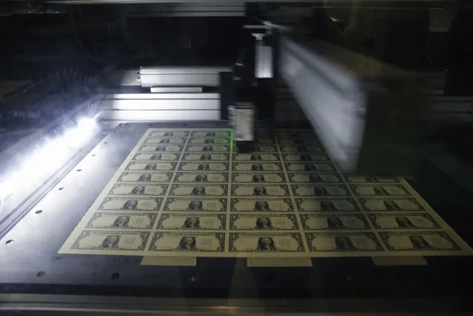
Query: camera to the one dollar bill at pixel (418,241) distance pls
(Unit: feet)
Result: 3.6 feet
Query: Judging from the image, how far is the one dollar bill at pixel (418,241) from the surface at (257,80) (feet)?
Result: 2.2 feet
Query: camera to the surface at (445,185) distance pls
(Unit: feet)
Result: 4.2 feet
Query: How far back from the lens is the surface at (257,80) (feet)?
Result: 5.1 feet
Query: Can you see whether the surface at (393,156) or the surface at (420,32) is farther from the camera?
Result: the surface at (420,32)
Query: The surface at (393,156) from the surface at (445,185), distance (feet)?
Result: 1.9 feet
